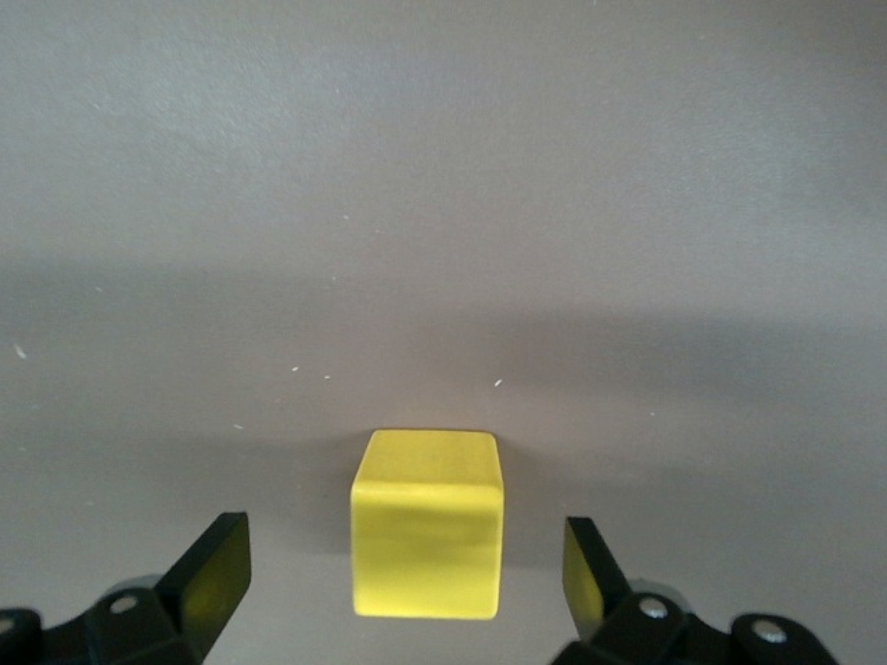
Q: how wide would u say the block at <426, 542> is
Give it in millimetres. Format: JSON
A: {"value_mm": 48}
